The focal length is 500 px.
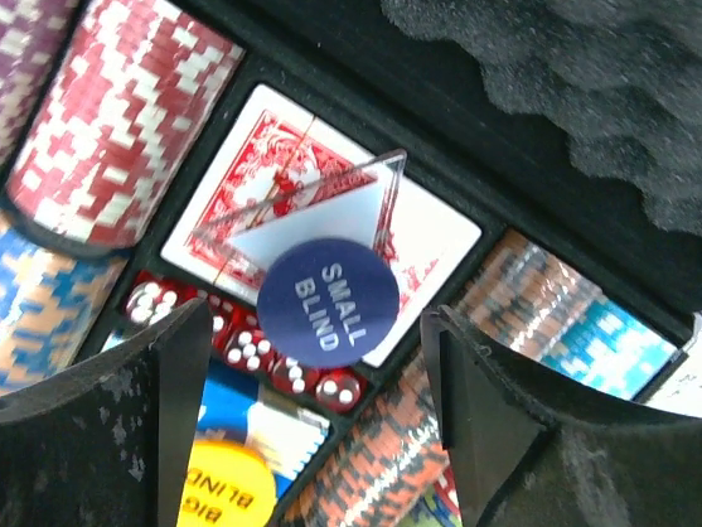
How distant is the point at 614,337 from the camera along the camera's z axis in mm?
179

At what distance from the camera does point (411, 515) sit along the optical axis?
0.212 m

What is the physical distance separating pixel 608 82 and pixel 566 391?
0.068 metres

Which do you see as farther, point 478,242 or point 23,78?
point 478,242

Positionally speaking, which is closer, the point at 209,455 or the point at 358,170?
the point at 358,170

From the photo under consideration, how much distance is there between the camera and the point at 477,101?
0.139m

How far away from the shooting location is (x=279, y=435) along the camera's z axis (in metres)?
0.193

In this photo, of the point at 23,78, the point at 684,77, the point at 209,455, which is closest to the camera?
the point at 684,77

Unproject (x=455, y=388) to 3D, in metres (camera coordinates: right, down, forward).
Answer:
(0.024, 0.029, 0.116)

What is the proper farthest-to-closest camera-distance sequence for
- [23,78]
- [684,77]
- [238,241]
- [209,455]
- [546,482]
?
[209,455] > [238,241] > [23,78] > [684,77] > [546,482]

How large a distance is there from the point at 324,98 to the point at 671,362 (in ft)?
0.526

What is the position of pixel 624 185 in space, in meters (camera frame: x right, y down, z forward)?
(0.085, -0.024, 0.154)

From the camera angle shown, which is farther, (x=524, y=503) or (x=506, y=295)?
(x=506, y=295)

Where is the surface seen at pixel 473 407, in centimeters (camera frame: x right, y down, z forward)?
(2.5, 2.9, 10.1)

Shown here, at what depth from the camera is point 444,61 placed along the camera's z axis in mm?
133

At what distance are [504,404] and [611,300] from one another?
12.2 cm

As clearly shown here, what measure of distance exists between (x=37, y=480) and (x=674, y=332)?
0.654 ft

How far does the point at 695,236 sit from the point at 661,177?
0.042 m

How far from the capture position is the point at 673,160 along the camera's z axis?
120mm

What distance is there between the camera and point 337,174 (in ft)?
0.518

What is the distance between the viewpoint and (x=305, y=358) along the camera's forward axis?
17.2 centimetres

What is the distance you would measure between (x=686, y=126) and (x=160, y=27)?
0.125m

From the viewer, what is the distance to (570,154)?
0.482 ft
